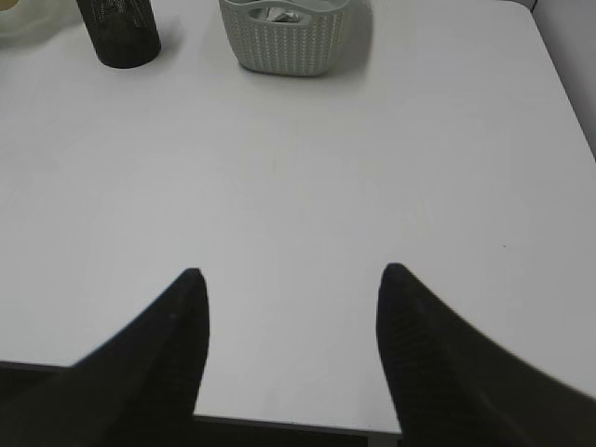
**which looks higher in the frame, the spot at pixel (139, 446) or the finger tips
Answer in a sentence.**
The finger tips are higher in the frame.

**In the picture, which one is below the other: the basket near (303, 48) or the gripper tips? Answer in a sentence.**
In the picture, the gripper tips are below the basket near (303, 48).

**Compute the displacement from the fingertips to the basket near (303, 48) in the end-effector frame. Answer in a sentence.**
1.6 centimetres to the right, 2.4 centimetres up and 42.1 centimetres forward to get there.

